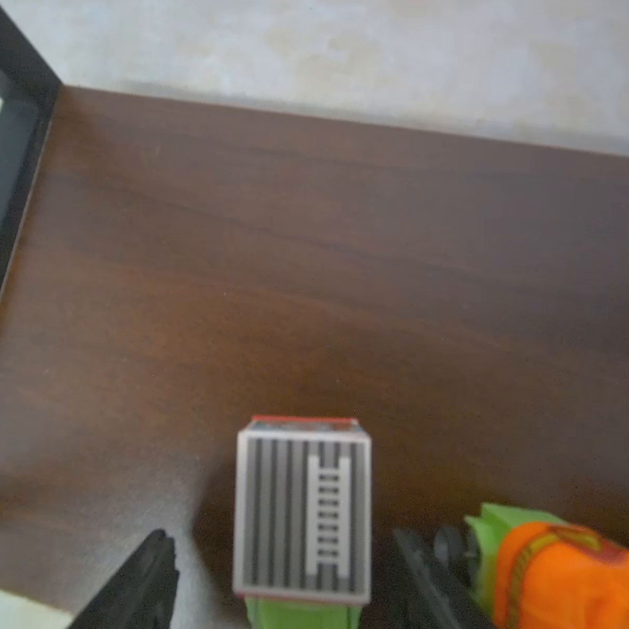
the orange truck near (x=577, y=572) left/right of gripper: Right
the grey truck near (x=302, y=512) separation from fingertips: 0.031 metres
